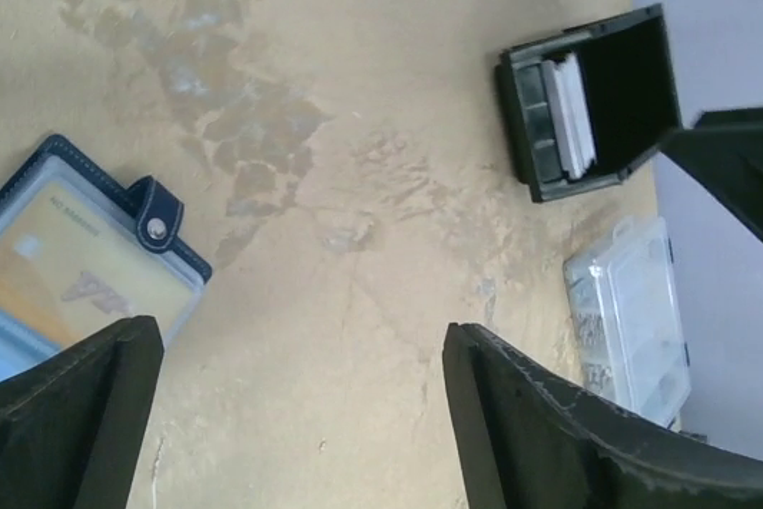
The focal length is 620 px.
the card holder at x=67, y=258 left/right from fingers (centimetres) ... left by 11
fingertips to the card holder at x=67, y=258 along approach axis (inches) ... 3
